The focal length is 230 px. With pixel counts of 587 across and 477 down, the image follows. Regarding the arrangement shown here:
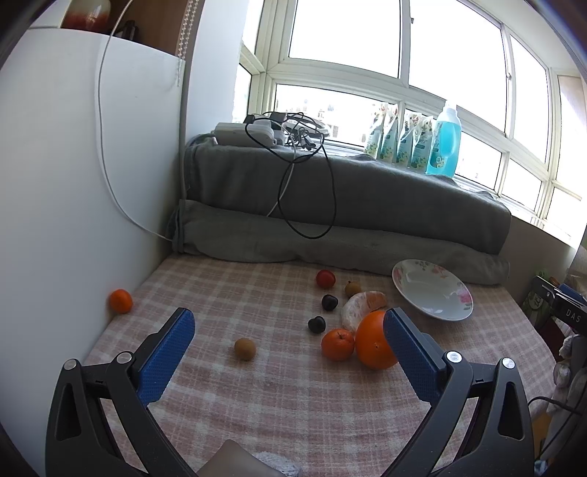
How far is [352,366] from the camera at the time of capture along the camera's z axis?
23.9cm

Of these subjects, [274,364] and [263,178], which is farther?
[263,178]

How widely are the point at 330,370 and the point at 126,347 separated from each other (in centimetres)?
25.6

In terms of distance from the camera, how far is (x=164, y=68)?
10.10 inches

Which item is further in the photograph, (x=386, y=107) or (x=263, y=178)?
(x=386, y=107)

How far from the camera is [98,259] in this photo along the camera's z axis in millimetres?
226

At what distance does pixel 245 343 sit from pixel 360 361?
0.469ft

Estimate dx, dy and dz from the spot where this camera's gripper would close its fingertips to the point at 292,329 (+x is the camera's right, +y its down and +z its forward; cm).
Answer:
(0.5, 8.1, 15.9)

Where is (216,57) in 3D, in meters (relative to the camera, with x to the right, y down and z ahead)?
(-0.182, -0.465, 0.398)

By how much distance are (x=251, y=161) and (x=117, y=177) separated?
0.798 feet

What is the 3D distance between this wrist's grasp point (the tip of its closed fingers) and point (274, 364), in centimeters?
14.9

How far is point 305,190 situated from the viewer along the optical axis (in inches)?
16.49

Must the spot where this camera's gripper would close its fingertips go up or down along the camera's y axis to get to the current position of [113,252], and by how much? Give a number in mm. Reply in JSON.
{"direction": "up", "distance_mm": 21}

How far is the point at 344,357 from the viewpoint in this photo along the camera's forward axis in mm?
238

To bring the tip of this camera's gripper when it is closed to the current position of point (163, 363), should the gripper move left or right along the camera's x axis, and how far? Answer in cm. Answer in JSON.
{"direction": "left", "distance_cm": 4.9}

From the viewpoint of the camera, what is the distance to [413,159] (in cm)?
72.2

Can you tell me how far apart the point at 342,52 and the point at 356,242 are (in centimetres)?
107.2

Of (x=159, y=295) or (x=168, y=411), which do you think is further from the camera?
(x=159, y=295)

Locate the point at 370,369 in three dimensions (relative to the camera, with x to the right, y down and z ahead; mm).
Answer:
(101, 155, 235)

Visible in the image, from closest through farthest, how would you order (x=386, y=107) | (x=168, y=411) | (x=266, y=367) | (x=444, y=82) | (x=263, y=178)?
(x=168, y=411)
(x=266, y=367)
(x=263, y=178)
(x=386, y=107)
(x=444, y=82)

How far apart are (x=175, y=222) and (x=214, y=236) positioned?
0.080 m

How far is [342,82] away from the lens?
87.7cm

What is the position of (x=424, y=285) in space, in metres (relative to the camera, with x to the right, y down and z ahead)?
(0.270, 0.082, 0.387)

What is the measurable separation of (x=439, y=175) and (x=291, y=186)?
37.7 centimetres

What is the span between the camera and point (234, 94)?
586 millimetres

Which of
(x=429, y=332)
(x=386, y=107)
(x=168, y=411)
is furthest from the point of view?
(x=386, y=107)

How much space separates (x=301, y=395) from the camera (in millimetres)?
201
